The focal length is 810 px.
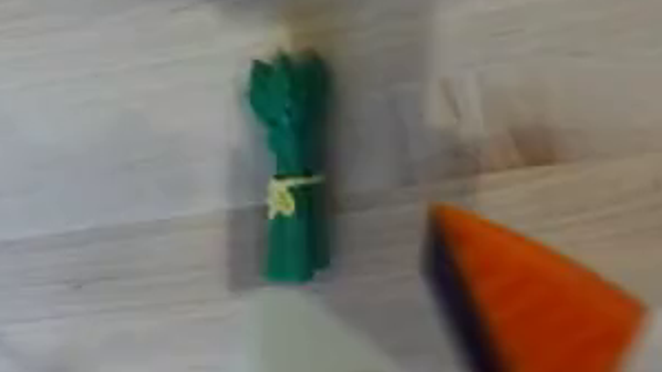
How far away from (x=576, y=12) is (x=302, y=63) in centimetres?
12.2

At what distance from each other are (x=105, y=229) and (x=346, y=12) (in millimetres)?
146

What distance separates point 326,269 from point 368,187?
4.3 centimetres

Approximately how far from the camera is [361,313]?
37.9cm

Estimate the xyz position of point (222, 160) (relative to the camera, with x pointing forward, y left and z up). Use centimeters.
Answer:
(36.2, 4.9, 1.2)

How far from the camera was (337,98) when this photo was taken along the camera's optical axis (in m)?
0.363

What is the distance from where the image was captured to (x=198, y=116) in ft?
1.175

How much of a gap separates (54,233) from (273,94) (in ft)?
0.399

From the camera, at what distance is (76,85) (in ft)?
1.151

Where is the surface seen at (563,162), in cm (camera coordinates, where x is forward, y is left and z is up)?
(37.7, -10.3, 1.0)

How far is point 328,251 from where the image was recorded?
1.195ft

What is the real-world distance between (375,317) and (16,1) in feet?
0.711

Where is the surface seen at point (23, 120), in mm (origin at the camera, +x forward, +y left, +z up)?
(351, 139, 30)

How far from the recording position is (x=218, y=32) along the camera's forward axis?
0.353 meters

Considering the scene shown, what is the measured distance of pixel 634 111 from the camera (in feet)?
1.234

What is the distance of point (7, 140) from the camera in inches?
13.85

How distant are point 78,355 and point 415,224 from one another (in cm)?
16.9

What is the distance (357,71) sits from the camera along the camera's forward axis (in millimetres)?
362
